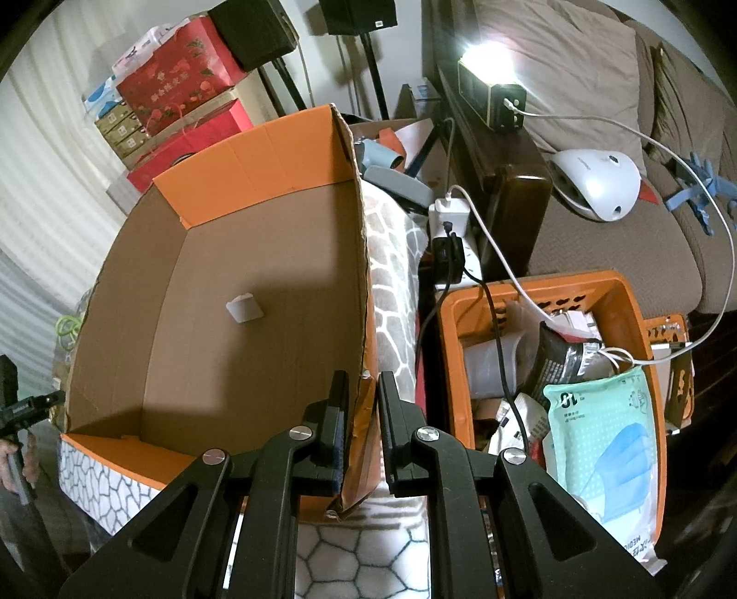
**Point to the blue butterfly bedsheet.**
not found

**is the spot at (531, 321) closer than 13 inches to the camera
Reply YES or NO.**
YES

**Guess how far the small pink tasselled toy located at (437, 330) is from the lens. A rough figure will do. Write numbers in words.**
not in view

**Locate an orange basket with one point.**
(544, 288)

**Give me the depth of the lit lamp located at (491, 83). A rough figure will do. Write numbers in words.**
ten inches

